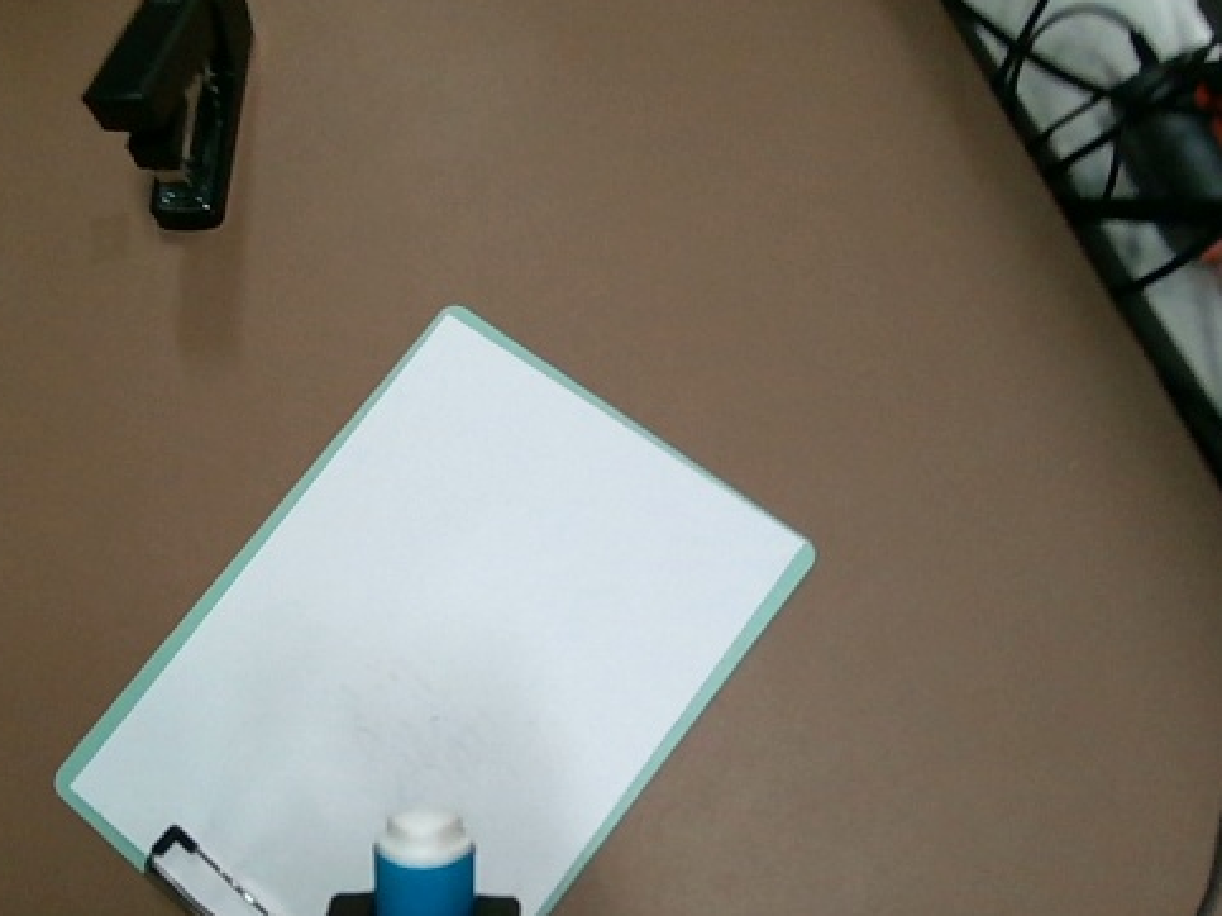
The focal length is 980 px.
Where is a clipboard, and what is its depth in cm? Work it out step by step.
Pixel: (479, 623)
Opposite edges: (259, 531), (613, 825)
Size in the image = sqrt((613 - 259)**2 + (825 - 531)**2) = 460 px
Physical size ~ 22.0 cm
Distance from the camera = focal length * physical size / size in the image = 980 * 22.0 / 460 = 46.9 cm
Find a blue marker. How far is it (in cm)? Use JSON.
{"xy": [423, 851], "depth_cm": 14.9}
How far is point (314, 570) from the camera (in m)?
0.475
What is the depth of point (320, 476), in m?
0.486
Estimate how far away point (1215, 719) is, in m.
0.413
